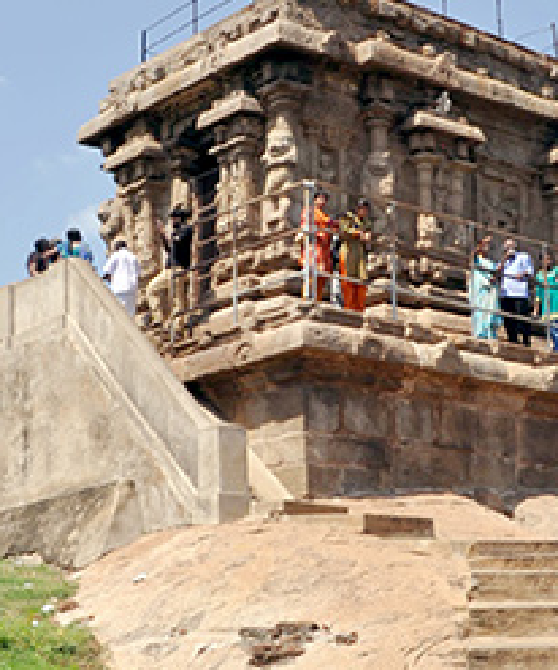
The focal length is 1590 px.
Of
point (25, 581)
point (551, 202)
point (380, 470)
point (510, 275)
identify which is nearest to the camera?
point (25, 581)

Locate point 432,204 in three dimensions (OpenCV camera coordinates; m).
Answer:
(1.86, -1.57, 19.35)

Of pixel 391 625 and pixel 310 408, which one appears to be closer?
pixel 391 625

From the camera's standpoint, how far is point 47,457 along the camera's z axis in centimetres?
1445

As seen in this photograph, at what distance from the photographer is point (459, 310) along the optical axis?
62.4ft

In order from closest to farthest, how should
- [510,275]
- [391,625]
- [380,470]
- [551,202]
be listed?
[391,625] < [380,470] < [510,275] < [551,202]

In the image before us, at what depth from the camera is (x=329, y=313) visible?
14654 mm

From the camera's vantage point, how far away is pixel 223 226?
18.9 metres

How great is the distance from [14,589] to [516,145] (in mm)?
11403

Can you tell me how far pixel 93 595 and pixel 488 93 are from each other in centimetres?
1094

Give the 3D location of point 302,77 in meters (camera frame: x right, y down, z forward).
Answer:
(0.27, -2.97, 18.58)

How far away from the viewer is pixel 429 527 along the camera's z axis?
12.1 meters

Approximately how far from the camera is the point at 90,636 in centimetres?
1054

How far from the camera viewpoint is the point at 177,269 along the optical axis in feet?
59.4

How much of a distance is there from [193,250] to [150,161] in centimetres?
286

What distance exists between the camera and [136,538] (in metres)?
12.6

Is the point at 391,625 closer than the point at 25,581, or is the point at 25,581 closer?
the point at 391,625

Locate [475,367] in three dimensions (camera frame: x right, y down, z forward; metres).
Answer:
(1.92, 0.32, 15.58)

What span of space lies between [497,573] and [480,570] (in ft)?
0.81

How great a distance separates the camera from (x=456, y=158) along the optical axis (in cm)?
1985

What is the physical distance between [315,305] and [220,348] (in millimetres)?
1006

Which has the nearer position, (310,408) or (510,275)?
(310,408)

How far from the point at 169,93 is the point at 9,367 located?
5681 millimetres
